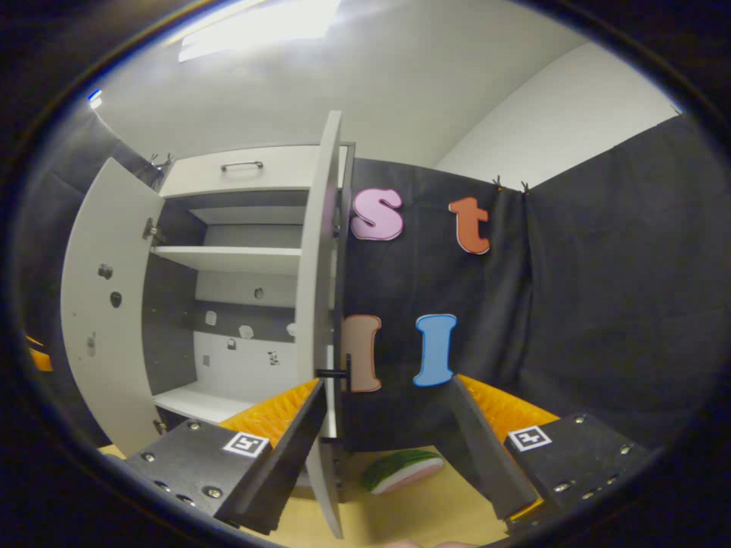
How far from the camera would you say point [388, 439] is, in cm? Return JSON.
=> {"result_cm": 75.3}
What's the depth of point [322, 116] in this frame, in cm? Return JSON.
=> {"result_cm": 152.0}
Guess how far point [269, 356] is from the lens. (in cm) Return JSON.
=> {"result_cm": 68.8}
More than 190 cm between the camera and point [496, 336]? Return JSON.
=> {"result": false}
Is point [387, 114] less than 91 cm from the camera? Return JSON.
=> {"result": false}
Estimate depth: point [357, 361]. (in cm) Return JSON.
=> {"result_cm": 77.8}
